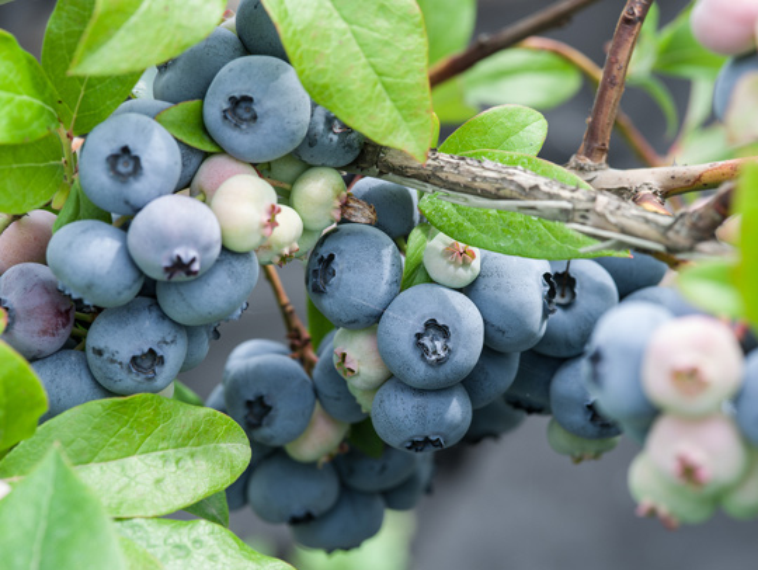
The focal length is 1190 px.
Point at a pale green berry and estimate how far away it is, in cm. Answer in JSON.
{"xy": [451, 261], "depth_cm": 17.2}
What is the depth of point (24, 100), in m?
0.161
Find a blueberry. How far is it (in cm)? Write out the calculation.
Pixel: (430, 336)
Edges: (378, 343), (483, 330)
Span in pixels = √((483 - 378)² + (343 - 330)²) = 106 px
Physical span ≈ 1.5 cm
Distance from the camera = focal length × physical span / span in pixels = 1190 × 1.5 / 106 = 16.8 cm
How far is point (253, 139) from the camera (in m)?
0.163
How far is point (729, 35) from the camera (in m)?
0.146
